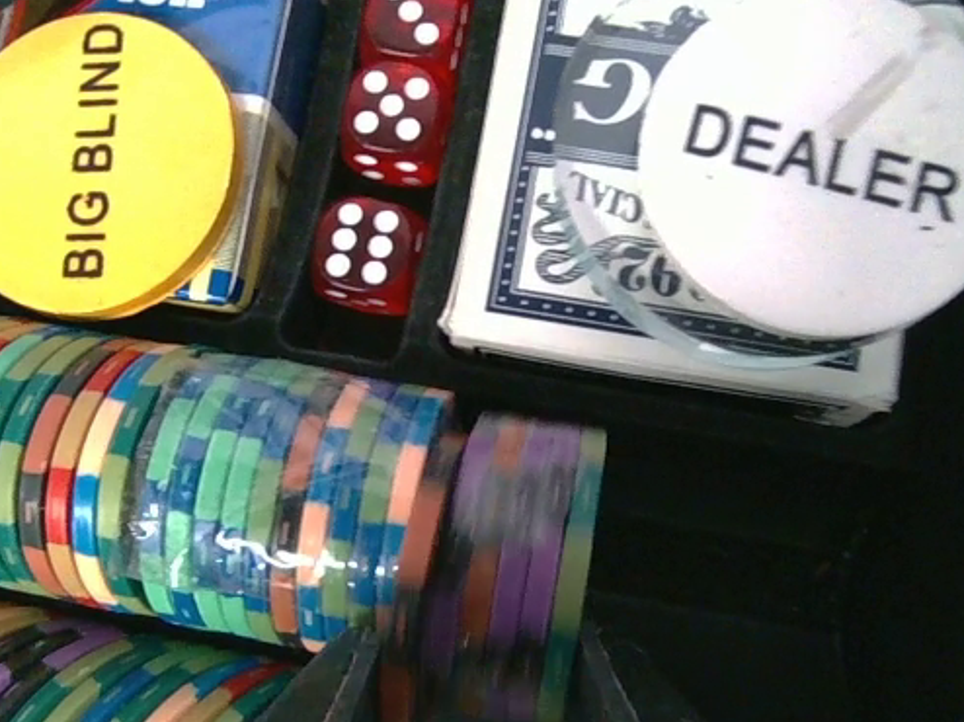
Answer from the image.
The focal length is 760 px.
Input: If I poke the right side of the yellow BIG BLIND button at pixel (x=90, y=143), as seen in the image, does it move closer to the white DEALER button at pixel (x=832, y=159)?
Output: No
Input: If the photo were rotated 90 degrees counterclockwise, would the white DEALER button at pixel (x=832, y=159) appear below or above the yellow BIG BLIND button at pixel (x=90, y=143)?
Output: Above
